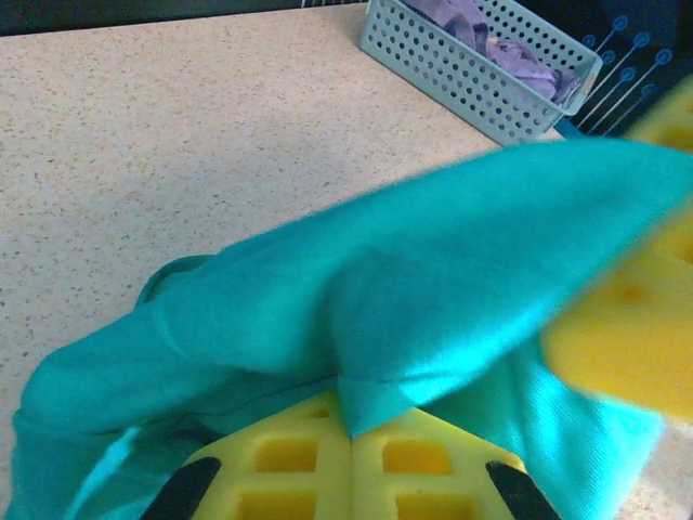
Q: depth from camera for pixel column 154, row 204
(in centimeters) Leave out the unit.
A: 35.2
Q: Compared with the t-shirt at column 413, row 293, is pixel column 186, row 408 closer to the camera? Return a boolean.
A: false
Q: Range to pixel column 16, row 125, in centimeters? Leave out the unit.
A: 35.3
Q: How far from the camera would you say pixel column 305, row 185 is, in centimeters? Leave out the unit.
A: 41.2
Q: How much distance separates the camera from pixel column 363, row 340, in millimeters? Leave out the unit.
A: 74
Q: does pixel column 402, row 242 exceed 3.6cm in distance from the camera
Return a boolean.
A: true
